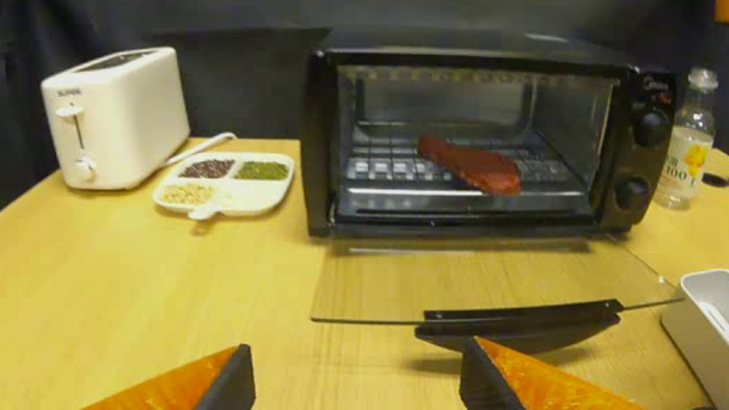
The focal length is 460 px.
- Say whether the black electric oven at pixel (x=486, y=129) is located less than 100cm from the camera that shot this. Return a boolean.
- True
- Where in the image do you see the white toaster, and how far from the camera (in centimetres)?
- (x=115, y=115), 44.8cm
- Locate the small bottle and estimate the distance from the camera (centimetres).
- (x=688, y=141), 41.8cm
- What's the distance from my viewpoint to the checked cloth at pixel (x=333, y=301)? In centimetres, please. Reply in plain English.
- I can't answer that: there isn't a checked cloth in the photo.
